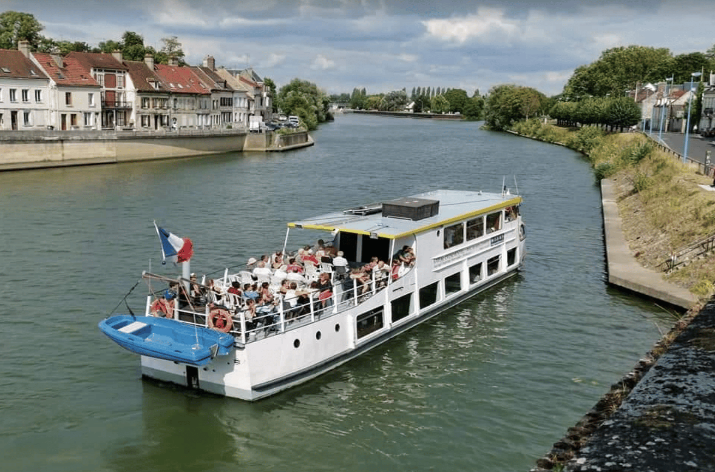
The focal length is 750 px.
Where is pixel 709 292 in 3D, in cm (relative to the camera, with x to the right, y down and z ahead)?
(1008, 161, 2155)

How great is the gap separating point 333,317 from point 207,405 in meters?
3.72

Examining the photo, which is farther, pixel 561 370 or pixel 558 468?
pixel 561 370

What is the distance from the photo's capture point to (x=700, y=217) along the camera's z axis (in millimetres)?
31203

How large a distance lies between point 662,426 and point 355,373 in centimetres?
1344

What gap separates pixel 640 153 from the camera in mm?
58000

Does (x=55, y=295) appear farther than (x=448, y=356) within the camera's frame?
Yes

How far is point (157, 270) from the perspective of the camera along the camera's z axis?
1194 inches

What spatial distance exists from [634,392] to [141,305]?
20.3 metres

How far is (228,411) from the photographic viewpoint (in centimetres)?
1688

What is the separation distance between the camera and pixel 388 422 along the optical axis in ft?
55.1

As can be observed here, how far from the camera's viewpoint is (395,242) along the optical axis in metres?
21.6

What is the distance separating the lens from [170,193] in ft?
176

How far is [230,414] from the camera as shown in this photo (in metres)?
16.8

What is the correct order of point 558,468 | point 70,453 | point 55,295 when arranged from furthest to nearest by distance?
point 55,295 > point 70,453 > point 558,468

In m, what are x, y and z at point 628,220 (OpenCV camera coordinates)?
(14.12, -0.83, 39.22)

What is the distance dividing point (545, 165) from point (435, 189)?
23.8m

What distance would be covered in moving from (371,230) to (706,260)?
12538 millimetres

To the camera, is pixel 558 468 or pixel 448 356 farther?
pixel 448 356

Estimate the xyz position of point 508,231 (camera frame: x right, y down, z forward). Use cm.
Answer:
(570, -15, 2838)

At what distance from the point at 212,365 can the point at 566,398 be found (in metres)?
8.39

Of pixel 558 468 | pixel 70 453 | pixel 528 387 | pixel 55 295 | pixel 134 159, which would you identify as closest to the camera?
pixel 558 468

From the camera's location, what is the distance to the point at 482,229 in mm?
26328
